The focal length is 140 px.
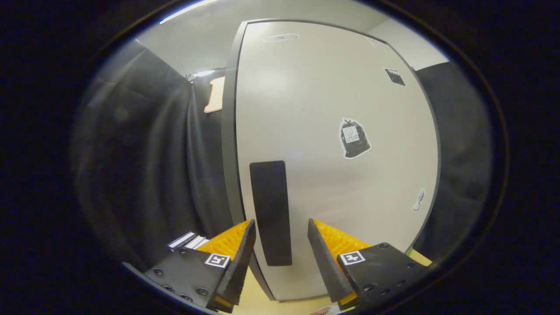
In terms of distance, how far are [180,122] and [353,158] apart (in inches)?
31.50

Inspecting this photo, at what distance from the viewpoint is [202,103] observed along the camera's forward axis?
0.67 m

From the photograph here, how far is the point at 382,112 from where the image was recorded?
0.15 m

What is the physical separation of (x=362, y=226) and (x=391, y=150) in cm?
11.9

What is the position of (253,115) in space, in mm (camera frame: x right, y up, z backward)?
(-32, 59, -143)

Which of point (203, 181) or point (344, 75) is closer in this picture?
point (344, 75)

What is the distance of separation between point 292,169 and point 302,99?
0.290ft

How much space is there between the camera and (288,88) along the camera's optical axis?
14.3 cm

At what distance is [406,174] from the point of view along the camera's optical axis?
14.9 centimetres

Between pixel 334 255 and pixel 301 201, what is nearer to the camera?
pixel 334 255

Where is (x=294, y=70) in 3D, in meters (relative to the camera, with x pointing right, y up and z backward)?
(0.013, 0.133, -0.143)

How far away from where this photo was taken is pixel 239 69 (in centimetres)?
14.2

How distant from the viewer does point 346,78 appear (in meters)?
0.14

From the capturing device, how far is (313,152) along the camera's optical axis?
0.478 feet

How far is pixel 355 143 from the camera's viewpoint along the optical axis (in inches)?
5.76

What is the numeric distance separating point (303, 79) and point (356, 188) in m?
0.16

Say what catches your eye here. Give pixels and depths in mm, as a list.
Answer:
- closed shoe cabinet door (332,153): 146 mm

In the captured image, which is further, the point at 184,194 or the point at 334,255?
the point at 184,194
